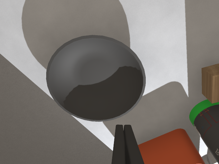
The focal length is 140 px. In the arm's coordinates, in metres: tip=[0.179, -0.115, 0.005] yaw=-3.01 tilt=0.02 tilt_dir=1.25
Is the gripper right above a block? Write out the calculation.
Block: pixel (211, 83)
Going straight down, the gripper lands at: (117, 77)
Gap right in the image: about 0.116 m
Gap up in the image: about 0.004 m
Image right, in the arm's axes = (cos(yaw), sin(yaw)) = (cos(-3.01), sin(-3.01)) = (-0.991, -0.131)
Image up, in the arm's axes = (-sin(yaw), cos(yaw)) = (0.131, -0.991)
Move = gap right * image right + gap up * image up = 0.116 * (-0.991, -0.131) + 0.004 * (0.131, -0.991) = (-0.114, -0.019) m
New position = tip + move = (0.179, -0.115) + (-0.114, -0.019) = (0.065, -0.134) m
Distance to move = sqrt((-0.114)^2 + (-0.019)^2) = 0.116 m
Lined up (within 0.02 m)? 0.116 >= 0.02, so no
